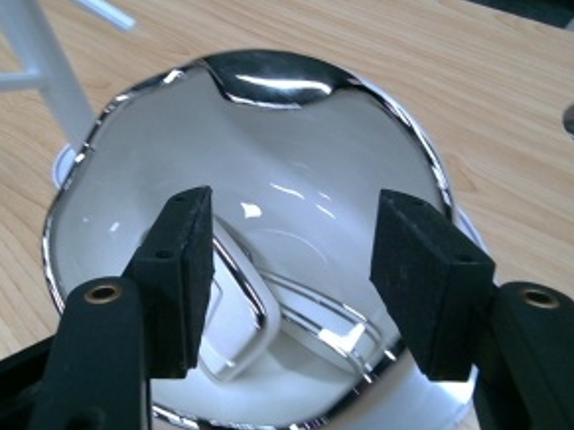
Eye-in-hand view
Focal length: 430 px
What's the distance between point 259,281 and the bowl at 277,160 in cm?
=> 5.4
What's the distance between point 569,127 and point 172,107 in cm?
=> 25.4
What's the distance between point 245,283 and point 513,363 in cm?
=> 10.9
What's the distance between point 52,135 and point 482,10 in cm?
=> 33.7
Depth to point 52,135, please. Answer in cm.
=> 28.5
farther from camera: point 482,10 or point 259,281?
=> point 482,10
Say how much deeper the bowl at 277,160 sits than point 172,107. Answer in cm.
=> 3.0
